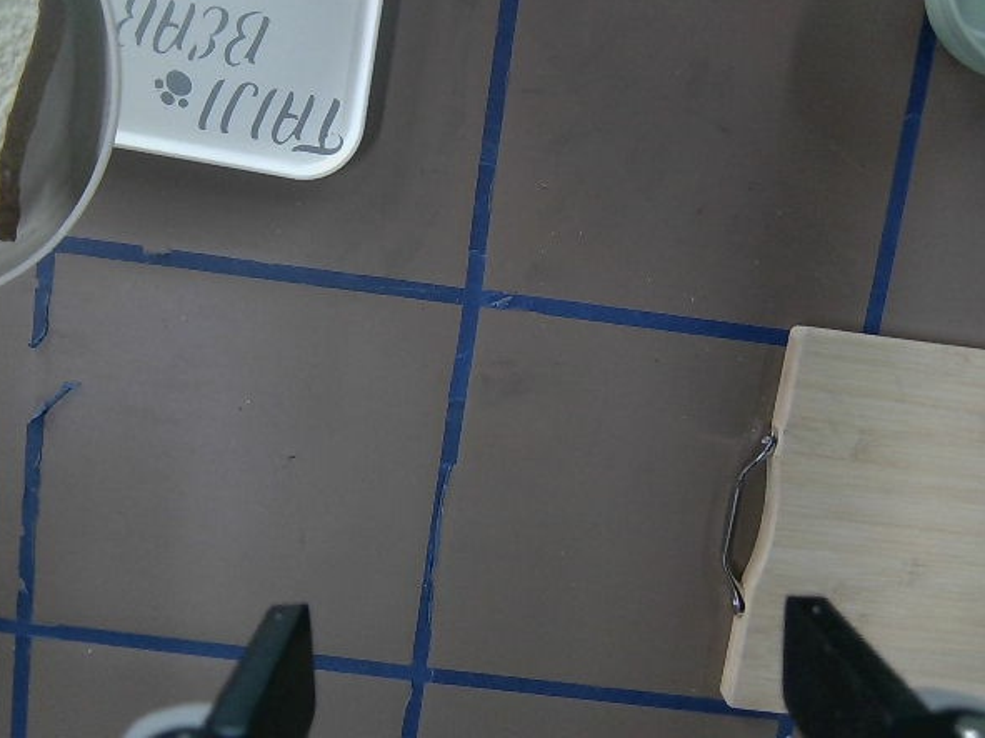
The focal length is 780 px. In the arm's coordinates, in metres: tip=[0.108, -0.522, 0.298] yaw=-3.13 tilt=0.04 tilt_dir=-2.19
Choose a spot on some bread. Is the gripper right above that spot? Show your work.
Bread: at (5, 5)
Going straight down, the gripper lands at: (495, 396)
Offset right in the picture ≈ -0.168 m
Offset up in the picture ≈ 0.165 m
Picture right, in the arm's axes = (cos(yaw), sin(yaw)) = (cos(-3.13), sin(-3.13)) = (-1.000, -0.012)
Picture up, in the arm's axes = (-sin(yaw), cos(yaw)) = (0.012, -1.000)
Move = offset right × picture right + offset up × picture up = -0.168 × (-1.000, -0.012) + 0.165 × (0.012, -1.000) = (0.170, -0.163) m
Target = tip + move = (0.108, -0.522) + (0.170, -0.163) = (0.278, -0.685) m
Length of the move = √(0.170² + (-0.163)²) = 0.236 m
Lined up (within 0.02 m)? 0.236 ≥ 0.02, so no
